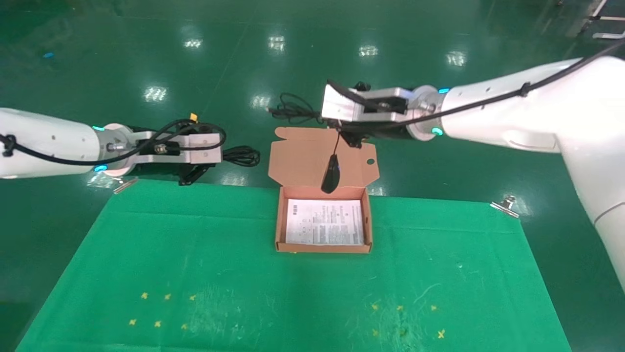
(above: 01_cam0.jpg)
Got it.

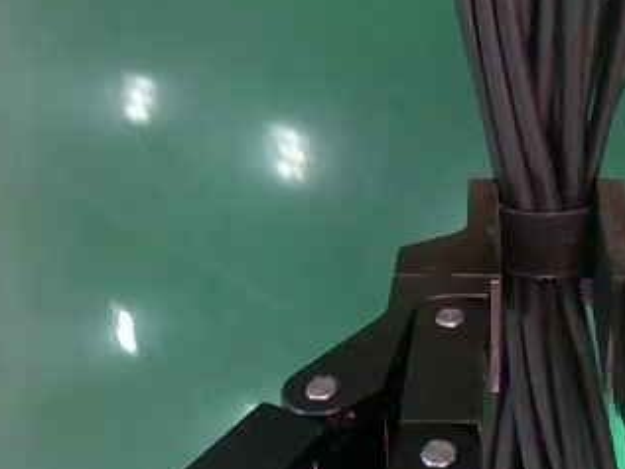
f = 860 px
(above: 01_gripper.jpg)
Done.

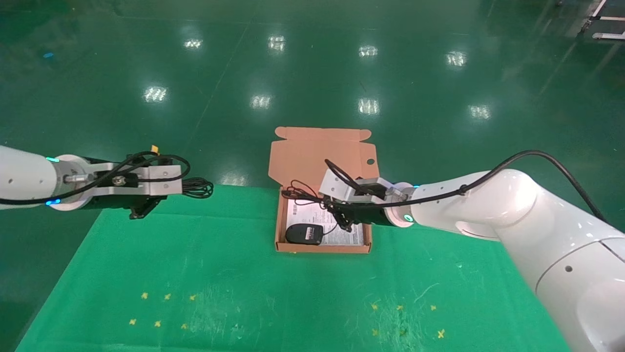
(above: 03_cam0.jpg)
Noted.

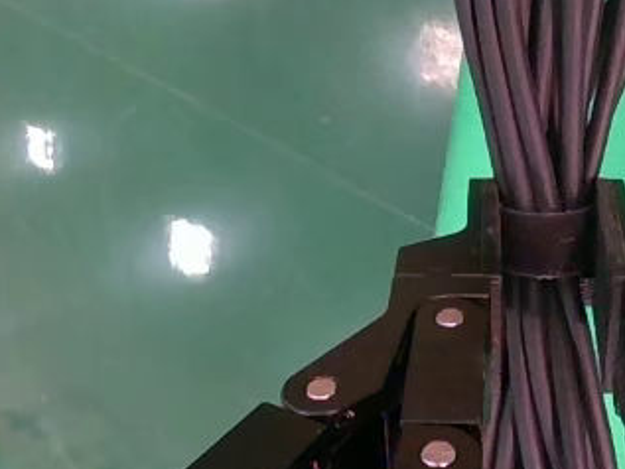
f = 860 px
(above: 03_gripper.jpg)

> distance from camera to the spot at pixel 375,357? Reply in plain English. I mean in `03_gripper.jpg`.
The camera is 117 millimetres from the spot at pixel 375,357.
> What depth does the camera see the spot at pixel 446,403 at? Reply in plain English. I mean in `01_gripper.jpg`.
Maybe 104 millimetres.
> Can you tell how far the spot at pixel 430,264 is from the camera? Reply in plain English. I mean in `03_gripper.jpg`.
I'd say 139 millimetres.
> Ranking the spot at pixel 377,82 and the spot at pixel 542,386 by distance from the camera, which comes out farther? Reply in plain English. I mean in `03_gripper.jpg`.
I'd go with the spot at pixel 377,82.
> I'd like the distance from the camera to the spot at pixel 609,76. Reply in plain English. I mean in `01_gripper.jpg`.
Approximately 145 millimetres.
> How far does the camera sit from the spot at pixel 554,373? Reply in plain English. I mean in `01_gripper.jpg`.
Close to 154 millimetres.
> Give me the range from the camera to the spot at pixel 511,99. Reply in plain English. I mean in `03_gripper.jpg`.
Roughly 146 millimetres from the viewpoint.
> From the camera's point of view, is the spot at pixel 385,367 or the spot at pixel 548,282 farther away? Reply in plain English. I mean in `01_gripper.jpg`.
The spot at pixel 548,282, by depth.
